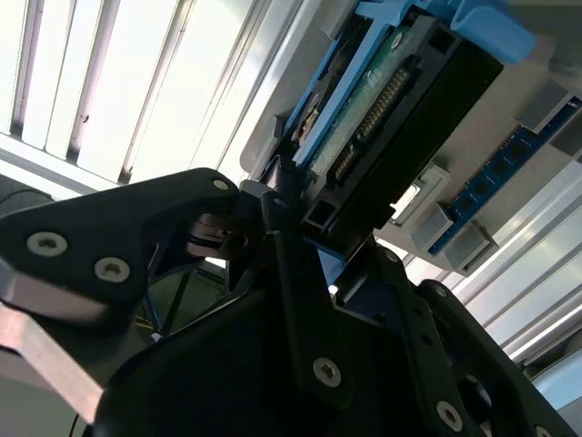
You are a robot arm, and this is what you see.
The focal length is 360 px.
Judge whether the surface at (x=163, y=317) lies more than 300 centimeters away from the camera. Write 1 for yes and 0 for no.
0
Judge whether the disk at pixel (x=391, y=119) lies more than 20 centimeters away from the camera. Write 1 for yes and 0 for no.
0
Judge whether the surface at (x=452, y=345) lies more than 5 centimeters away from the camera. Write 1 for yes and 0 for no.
1
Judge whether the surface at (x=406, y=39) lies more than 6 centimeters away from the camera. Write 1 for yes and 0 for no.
1
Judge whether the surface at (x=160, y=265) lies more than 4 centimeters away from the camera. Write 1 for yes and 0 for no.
1
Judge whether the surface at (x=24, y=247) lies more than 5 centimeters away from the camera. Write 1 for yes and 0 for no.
1
